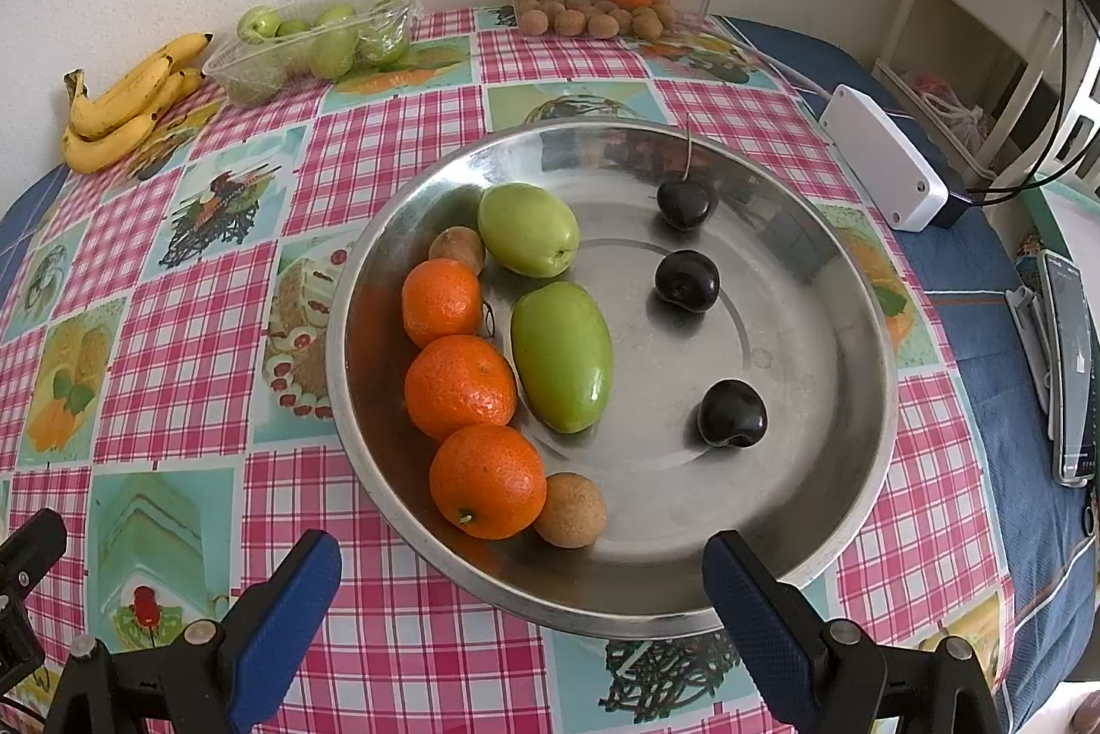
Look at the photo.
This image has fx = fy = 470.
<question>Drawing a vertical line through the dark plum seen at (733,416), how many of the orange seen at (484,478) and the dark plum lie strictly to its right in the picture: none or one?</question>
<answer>none</answer>
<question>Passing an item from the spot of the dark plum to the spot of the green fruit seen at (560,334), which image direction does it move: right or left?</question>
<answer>left</answer>
